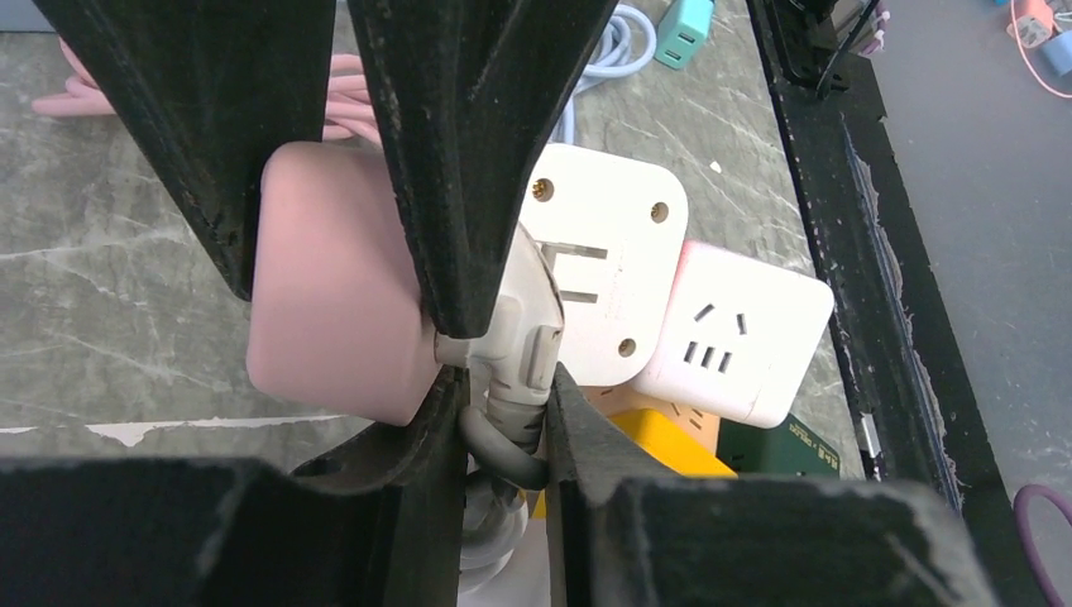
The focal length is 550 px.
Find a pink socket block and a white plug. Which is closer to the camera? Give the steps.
Pink socket block: pixel (340, 354), depth: about 8.2 cm
White plug: pixel (750, 309), depth: about 17.8 cm
Depths: 8.2 < 17.8
Closer: pink socket block
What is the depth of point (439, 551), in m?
0.096
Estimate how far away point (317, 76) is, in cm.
9.7
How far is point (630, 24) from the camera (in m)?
0.415
